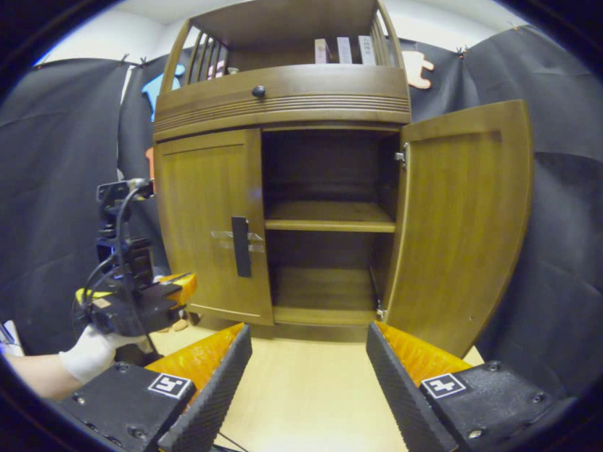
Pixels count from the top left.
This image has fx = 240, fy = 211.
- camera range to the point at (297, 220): 18.9 in
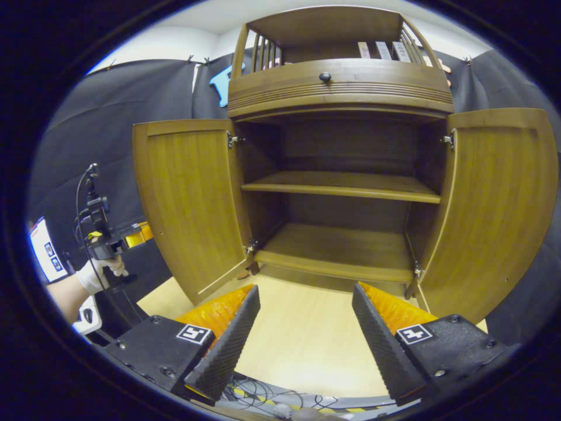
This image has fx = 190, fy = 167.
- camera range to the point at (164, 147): 12.1 in
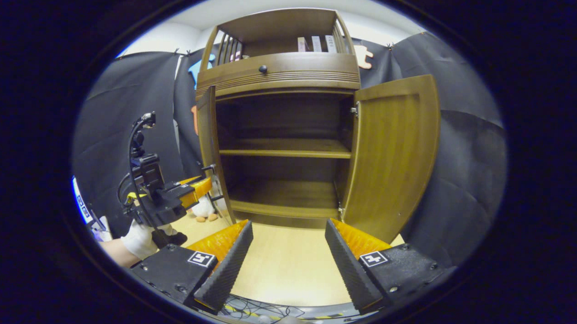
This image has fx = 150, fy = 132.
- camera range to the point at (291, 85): 14.4 in
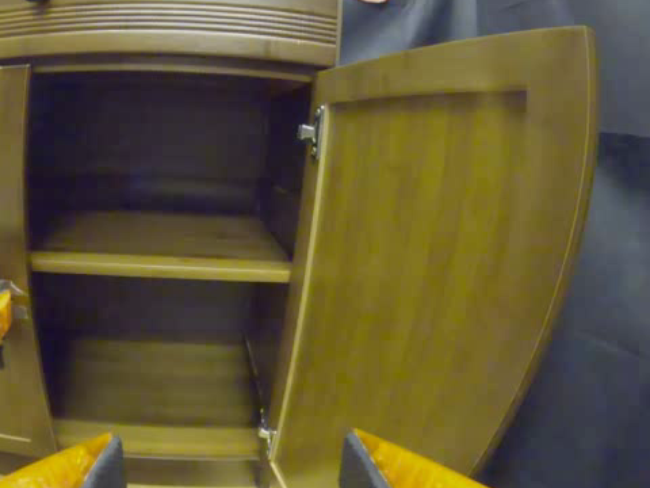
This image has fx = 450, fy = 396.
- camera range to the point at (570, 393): 30.2 in
